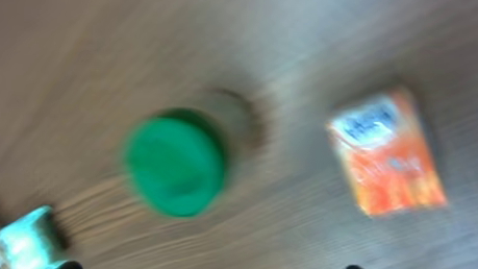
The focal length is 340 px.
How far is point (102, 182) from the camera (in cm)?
34.6
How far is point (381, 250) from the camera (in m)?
0.259
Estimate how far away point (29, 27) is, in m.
0.310
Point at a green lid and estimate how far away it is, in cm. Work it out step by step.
Position in the image: (176, 156)
Edges: (126, 157), (225, 176)
Apparent span = √((225 − 126)² + (176 − 157)²) = 101 px
Real span ≈ 6.3 cm
Depth = focal length × real span / apparent span = 340 × 6.3 / 101 = 21.2 cm
